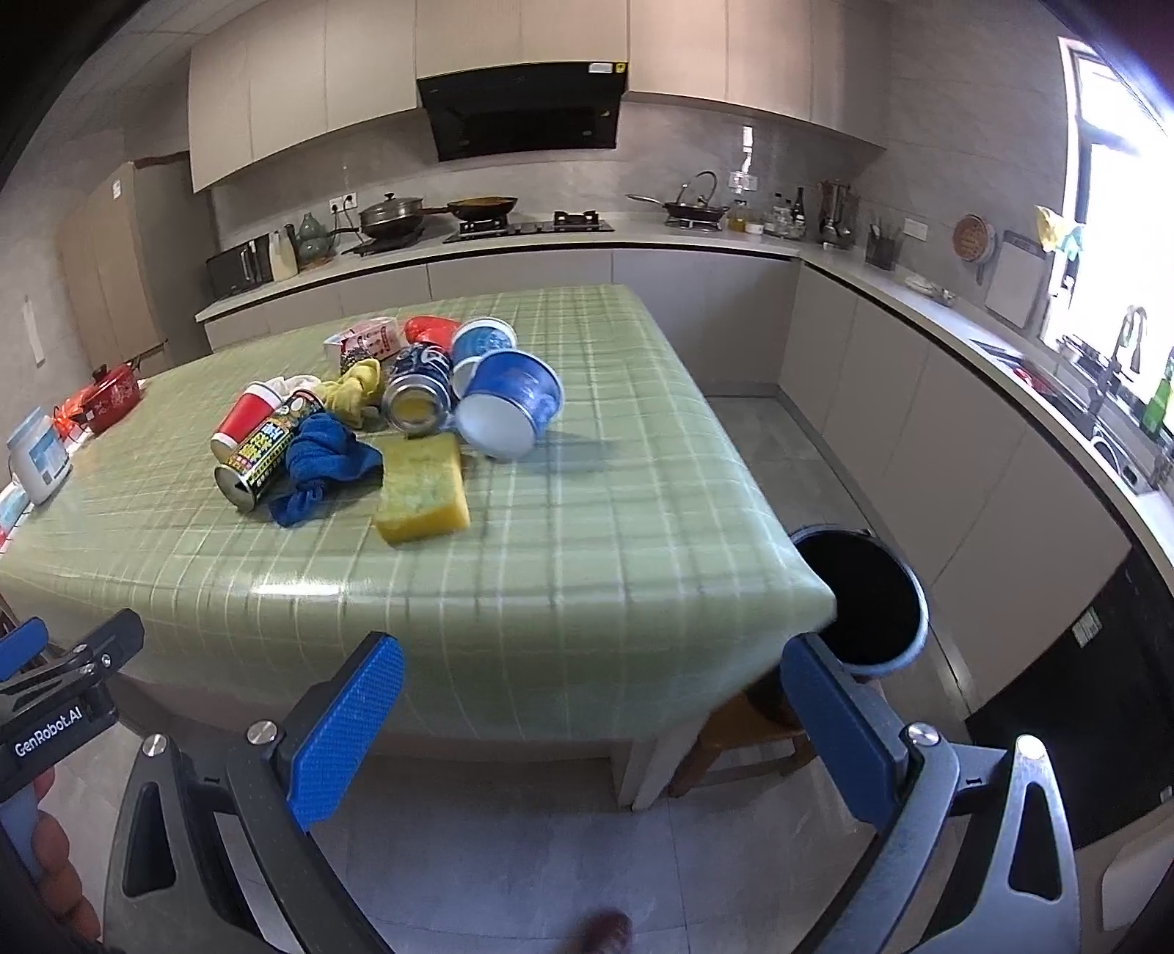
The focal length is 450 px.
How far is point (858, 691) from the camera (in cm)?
7.7
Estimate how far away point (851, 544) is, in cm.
56.1
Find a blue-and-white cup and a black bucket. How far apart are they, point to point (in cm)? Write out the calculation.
Blue-and-white cup: at (507, 409), depth ≈ 32.0 cm
Black bucket: at (878, 630), depth ≈ 54.5 cm
Difference across the image ≈ 54.6 cm
Depth difference = 54.5 - 32.0 = 22.5 cm
Straight-line distance = √(difference across the image² + depth difference²) = √(54.6² + 22.5²) = 59.1 cm
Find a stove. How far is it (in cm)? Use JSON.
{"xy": [588, 220], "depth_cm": 169.3}
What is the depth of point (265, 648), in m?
0.25
